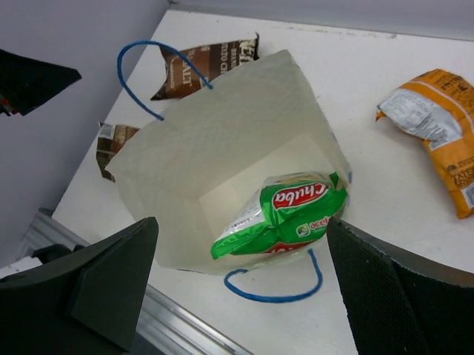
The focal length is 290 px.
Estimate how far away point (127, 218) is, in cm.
69.9
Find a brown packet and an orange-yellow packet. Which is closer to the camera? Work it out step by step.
Brown packet: pixel (112, 137), depth ~ 64.0 cm
Orange-yellow packet: pixel (432, 107), depth ~ 46.8 cm
Depths: 46.8 < 64.0
Closer: orange-yellow packet
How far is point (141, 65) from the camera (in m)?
0.844
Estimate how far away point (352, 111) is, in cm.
58.9
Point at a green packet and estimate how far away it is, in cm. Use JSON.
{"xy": [286, 214], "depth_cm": 34.6}
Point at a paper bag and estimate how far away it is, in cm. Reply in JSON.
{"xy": [189, 168], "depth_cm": 51.4}
